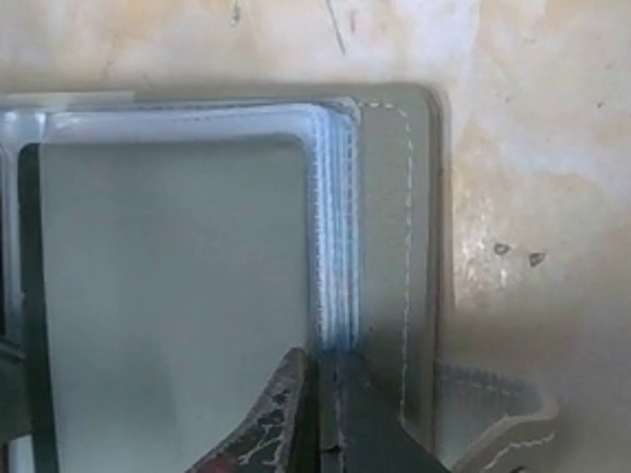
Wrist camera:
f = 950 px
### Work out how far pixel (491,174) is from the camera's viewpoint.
It's 0.138 metres away.

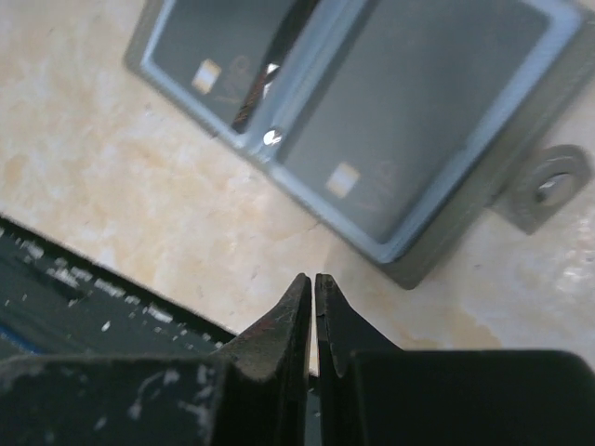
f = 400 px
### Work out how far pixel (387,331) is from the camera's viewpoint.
It's 0.156 metres away.

